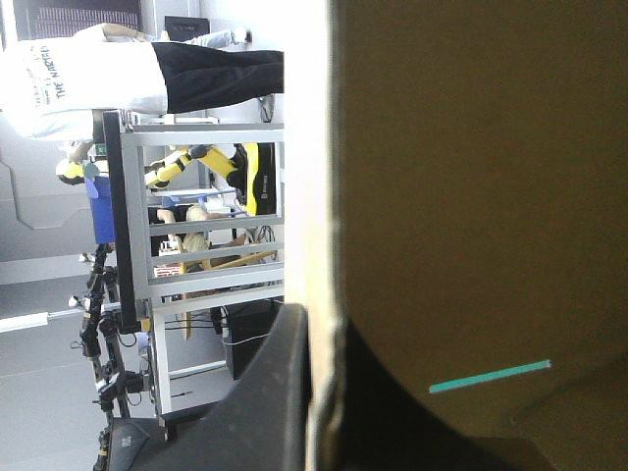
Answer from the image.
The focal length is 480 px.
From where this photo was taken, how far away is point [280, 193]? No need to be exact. 265cm.
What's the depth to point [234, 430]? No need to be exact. 7cm.
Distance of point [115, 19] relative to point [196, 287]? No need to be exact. 353cm.
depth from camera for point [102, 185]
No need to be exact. 193cm.
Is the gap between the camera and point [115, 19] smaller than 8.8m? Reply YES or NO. YES.
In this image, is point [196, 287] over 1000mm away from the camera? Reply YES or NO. YES.
